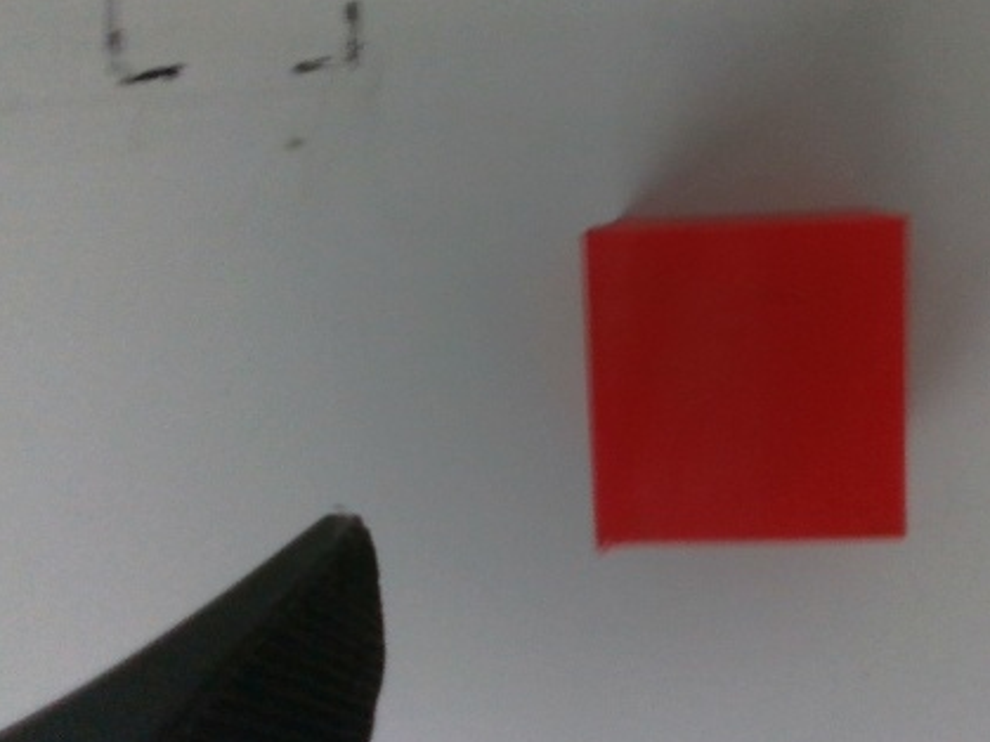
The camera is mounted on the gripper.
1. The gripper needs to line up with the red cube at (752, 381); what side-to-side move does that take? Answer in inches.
From here, 0.5 inches to the right.
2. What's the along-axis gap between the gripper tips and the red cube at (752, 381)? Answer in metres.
Around 0.053 metres forward.
